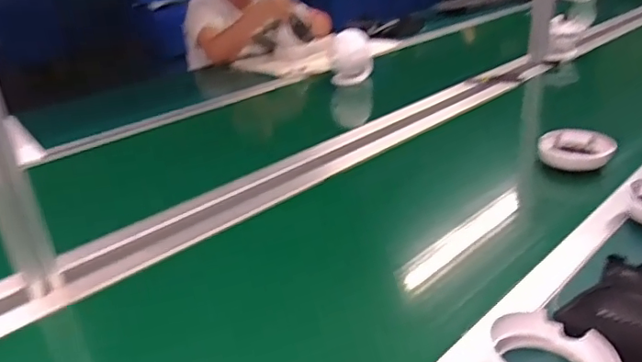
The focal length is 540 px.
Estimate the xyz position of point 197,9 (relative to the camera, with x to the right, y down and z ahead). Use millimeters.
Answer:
(-450, -622, 1972)

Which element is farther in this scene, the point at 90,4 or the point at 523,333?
the point at 90,4

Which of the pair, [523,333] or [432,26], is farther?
[432,26]

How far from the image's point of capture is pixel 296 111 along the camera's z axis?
2076 millimetres

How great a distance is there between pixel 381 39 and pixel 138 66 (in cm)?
122.9

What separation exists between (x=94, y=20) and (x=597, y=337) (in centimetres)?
241.6

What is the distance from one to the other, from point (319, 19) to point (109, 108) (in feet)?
3.689

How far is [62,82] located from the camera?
2.375 m

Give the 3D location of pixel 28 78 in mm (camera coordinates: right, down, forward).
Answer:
(-1227, -429, 2280)

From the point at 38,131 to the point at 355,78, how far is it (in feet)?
5.222

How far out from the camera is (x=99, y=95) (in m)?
2.493

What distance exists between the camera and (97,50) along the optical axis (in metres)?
2.440

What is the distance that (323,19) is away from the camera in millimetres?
2095

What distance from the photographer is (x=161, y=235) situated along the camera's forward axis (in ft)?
2.802

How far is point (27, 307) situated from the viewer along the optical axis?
70.9 cm

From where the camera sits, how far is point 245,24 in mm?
1904

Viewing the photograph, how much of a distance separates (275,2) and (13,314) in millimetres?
1483

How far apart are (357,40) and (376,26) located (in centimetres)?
61.5

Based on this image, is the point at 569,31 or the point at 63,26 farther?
the point at 63,26

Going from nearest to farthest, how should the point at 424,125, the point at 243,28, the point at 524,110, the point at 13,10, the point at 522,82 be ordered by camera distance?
the point at 424,125, the point at 522,82, the point at 524,110, the point at 243,28, the point at 13,10

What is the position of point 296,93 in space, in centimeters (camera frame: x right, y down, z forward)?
(-9.3, -33.1, 203.6)

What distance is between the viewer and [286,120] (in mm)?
2099

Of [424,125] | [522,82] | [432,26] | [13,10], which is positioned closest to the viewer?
[424,125]
